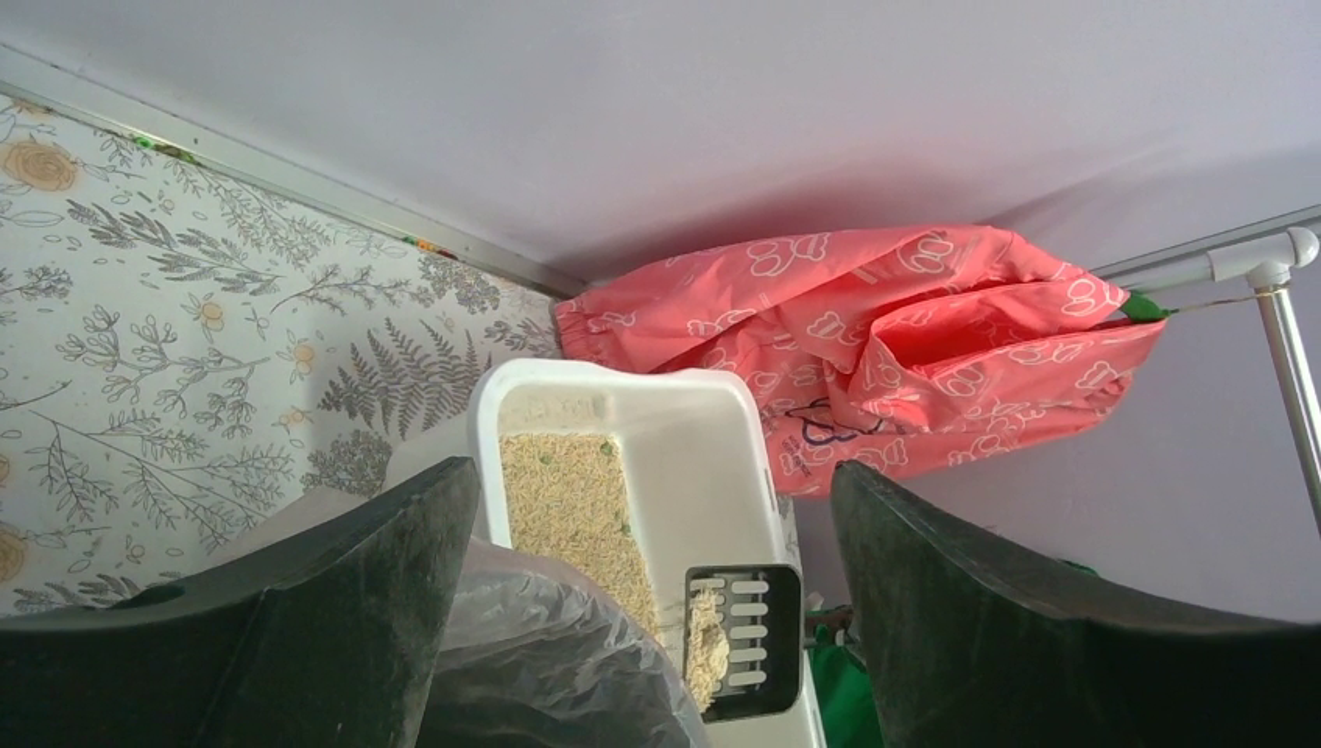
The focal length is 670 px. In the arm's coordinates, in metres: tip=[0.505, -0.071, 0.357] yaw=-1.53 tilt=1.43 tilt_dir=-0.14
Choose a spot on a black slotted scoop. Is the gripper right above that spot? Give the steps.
Black slotted scoop: at (759, 591)
Where the gripper would land: (126, 602)
Error right in the picture ≈ 0.316 m
Error up in the picture ≈ 0.030 m
Picture right, in the arm's axes = (cos(yaw), sin(yaw)) = (cos(-1.53), sin(-1.53)) = (0.041, -0.999)
Picture up, in the arm's axes = (-sin(yaw), cos(yaw)) = (0.999, 0.041)
Move = error right × picture right + error up × picture up = 0.316 × (0.041, -0.999) + 0.030 × (0.999, 0.041) = (0.043, -0.314) m
Target = tip + move = (0.505, -0.071) + (0.043, -0.314) = (0.548, -0.385) m
Distance to move = √(0.043² + (-0.314)²) = 0.317 m
Lined up (within 0.02 m)? 0.317 ≥ 0.02, so no
